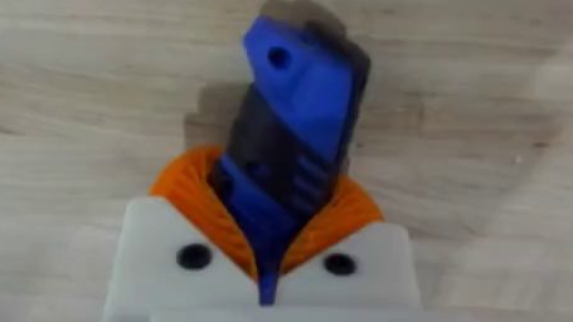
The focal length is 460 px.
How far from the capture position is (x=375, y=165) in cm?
20.7

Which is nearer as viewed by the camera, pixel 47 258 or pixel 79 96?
pixel 79 96

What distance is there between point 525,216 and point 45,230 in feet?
0.758

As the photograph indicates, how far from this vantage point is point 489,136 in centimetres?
20.0

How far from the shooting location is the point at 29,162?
0.656ft

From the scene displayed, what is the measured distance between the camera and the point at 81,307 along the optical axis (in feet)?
0.834

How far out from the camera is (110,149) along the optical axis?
0.197 meters

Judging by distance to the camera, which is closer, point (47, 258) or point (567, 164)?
point (567, 164)

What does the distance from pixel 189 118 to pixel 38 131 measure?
66 millimetres

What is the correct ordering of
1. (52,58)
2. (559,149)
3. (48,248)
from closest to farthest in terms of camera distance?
(52,58) < (559,149) < (48,248)

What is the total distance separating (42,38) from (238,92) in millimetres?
78

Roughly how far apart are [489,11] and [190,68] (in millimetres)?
113

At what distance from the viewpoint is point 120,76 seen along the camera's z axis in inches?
7.04

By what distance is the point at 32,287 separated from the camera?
244mm

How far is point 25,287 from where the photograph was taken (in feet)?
0.801

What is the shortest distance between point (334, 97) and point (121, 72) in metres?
0.085

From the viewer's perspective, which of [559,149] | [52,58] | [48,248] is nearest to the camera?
[52,58]

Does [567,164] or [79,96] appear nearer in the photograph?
[79,96]

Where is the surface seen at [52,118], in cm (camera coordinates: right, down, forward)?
(-9.9, -1.8, 18.8)

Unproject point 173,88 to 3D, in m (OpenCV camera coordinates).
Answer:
(-0.046, -0.029, 0.183)

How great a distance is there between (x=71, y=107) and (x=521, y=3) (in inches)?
7.02

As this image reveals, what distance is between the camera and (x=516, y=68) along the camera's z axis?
0.184 m

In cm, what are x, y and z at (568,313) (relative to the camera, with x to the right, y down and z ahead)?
(15.2, 8.3, 26.5)
